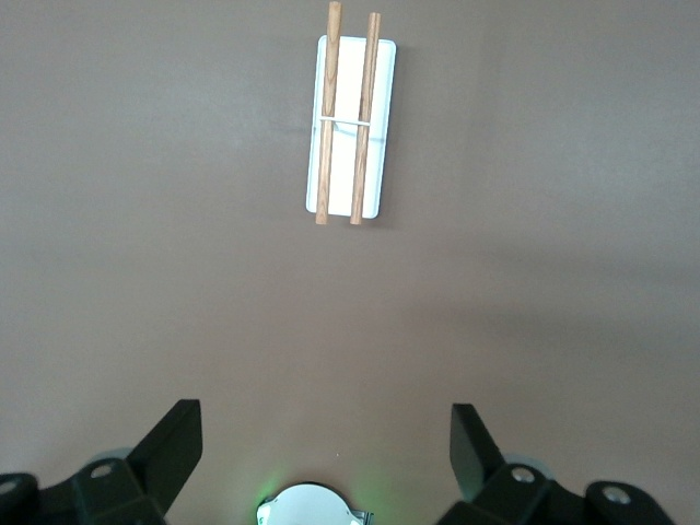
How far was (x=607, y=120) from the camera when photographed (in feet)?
1.88

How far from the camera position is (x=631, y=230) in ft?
1.96

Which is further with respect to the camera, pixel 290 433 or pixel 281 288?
pixel 290 433

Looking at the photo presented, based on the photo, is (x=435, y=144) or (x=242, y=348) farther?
(x=242, y=348)

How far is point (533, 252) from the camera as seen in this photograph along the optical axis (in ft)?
2.02

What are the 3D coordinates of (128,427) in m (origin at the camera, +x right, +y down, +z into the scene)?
(-0.387, 0.275, 0.723)

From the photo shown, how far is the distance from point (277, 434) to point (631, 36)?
30.57 inches

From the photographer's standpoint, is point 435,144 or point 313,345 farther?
point 313,345

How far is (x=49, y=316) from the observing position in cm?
69.0

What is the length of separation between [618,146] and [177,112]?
0.62m

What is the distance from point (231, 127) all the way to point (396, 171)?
9.70 inches

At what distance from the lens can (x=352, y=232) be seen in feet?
2.06

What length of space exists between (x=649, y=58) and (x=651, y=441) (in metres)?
0.56

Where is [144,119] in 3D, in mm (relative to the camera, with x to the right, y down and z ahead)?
(-305, -216, 616)

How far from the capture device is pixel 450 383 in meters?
0.66

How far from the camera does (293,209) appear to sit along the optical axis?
0.63 meters

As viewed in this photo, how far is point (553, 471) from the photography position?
68.3cm
